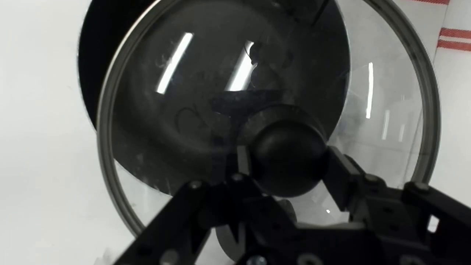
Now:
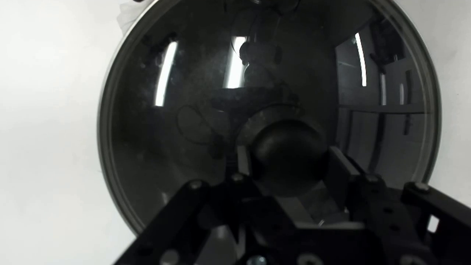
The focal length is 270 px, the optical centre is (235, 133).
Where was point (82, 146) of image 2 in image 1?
[58, 61]
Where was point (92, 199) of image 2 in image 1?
[57, 112]
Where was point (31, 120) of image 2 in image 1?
[14, 25]
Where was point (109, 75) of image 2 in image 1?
moved
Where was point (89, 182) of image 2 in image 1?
[58, 96]
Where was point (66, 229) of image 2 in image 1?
[26, 135]
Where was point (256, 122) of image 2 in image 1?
moved
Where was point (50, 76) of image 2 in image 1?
out of view
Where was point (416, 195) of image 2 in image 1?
on the gripper
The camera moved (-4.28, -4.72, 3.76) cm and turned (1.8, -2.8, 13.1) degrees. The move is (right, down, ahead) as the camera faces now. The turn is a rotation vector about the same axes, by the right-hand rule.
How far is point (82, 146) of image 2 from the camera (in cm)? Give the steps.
In image 1: (58, 61)
Lens distortion: small
With the camera's turn undone = (58, 61) rotated by (-1.8, 2.8, -13.1) degrees = (67, 111)
Parallax in y = 111 - 146 = -35 px
Pixels from centre = 111 - 133 = -22 px
Depth = (focal length × move down - pixels from centre × move ahead) / parallax = (270 × (-4.72) - (-22) × 3.76) / (-35) = (-1274.4 - (-82.72)) / (-35) = -1191.68 / (-35) = 34.0 cm
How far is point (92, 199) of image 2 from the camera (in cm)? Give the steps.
In image 1: (57, 112)
Lens distortion: small
With the camera's turn undone = (57, 112) rotated by (-1.8, 2.8, -13.1) degrees = (76, 159)
Parallax in y = 159 - 199 = -40 px
Pixels from centre = 159 - 133 = 26 px
Depth = (focal length × move down - pixels from centre × move ahead) / parallax = (270 × (-4.72) - 26 × 3.76) / (-40) = (-1274.4 - 97.76) / (-40) = -1372.16 / (-40) = 34.3 cm
